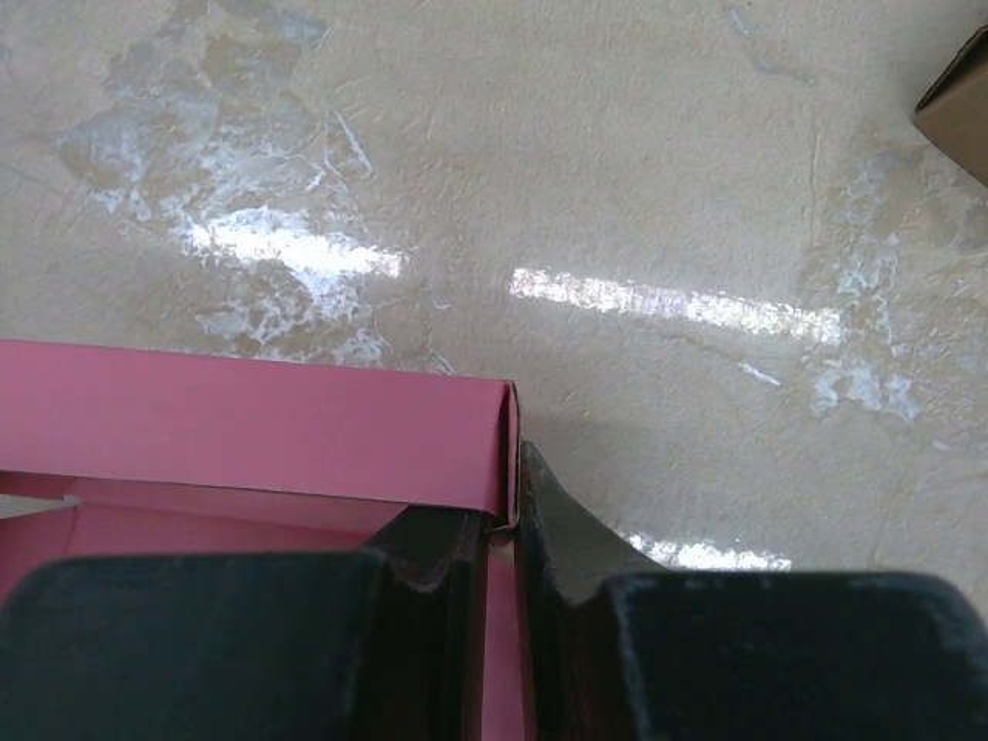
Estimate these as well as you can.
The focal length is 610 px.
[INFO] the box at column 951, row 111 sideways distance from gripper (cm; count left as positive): -11.5
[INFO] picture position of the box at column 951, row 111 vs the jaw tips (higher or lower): higher
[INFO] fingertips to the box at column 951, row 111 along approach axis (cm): 6.9
